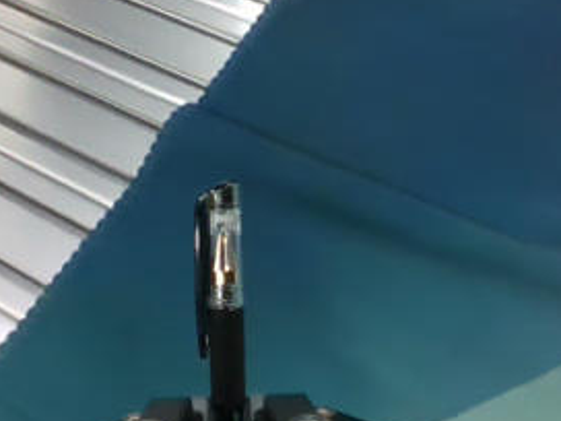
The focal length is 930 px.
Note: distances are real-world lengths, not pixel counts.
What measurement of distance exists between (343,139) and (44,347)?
20.1 centimetres

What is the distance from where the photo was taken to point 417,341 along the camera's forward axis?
1.510ft

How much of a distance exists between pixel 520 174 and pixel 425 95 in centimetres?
7.4

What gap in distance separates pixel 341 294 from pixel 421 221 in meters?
0.061

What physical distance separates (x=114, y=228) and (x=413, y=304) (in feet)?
0.549

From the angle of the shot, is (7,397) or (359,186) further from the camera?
(359,186)

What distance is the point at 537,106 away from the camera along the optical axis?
0.536m

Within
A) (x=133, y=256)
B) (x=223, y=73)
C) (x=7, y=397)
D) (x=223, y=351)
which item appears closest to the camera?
(x=223, y=351)

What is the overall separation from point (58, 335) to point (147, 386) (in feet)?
0.188

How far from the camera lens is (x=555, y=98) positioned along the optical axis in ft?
1.763

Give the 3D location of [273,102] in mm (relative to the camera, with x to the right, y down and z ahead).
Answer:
(-4, -65, 554)

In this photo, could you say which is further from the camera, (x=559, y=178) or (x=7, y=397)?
(x=559, y=178)

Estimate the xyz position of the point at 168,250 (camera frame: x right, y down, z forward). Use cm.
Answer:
(-6.1, 2.2, 50.1)

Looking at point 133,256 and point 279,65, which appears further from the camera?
point 279,65

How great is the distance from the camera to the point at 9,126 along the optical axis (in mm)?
561

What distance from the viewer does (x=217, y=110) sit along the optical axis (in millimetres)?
553

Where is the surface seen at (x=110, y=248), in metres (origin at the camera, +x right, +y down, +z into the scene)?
(-0.093, 0.021, 0.504)

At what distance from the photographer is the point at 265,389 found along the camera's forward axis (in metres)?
0.453

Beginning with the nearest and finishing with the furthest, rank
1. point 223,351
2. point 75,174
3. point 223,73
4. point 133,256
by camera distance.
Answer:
point 223,351 → point 133,256 → point 75,174 → point 223,73

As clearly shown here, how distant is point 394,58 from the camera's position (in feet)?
1.853

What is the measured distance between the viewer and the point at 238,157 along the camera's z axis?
1.745 ft

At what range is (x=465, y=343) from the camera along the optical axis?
1.504 feet

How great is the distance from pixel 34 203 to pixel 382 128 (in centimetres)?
20.4
